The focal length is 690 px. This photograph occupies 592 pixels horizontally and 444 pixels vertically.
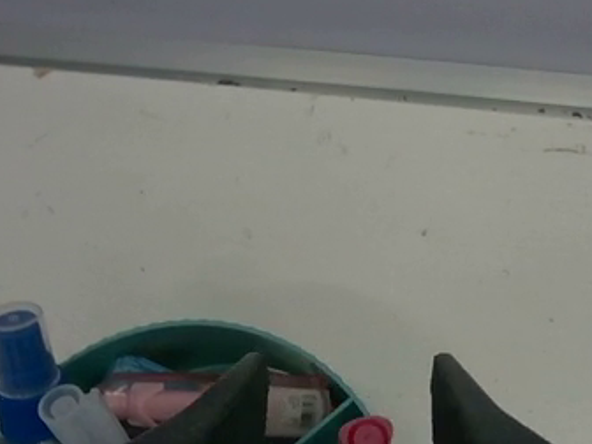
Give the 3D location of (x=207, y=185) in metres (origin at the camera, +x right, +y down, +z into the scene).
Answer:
(-0.045, -0.018, 0.370)

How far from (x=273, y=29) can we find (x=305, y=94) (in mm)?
47

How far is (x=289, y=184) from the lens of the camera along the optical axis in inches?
14.33

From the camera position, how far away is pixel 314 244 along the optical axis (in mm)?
349

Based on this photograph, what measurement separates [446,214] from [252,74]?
5.47 inches

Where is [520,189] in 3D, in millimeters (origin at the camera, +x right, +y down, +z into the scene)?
(115, -17, 345)

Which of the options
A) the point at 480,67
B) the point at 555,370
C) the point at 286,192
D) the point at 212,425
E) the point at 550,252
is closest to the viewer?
the point at 212,425

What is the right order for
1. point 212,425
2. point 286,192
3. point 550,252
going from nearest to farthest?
1. point 212,425
2. point 550,252
3. point 286,192

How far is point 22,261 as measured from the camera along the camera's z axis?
0.37 meters

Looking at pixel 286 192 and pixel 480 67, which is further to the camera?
pixel 480 67

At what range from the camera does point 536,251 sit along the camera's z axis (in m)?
0.33

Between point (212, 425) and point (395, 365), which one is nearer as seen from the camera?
point (212, 425)

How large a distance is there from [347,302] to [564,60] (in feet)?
0.59

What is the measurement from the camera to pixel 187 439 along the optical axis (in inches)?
3.74

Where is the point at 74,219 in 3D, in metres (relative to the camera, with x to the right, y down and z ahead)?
(-0.113, 0.000, 0.373)

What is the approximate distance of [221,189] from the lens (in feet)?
1.21

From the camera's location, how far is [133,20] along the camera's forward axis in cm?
41.9

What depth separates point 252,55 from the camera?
410 millimetres

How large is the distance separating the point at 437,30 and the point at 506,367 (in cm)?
18.5

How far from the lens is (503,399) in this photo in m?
0.31

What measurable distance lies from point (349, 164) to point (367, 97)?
4.4 centimetres

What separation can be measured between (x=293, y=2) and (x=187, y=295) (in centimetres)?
16.5
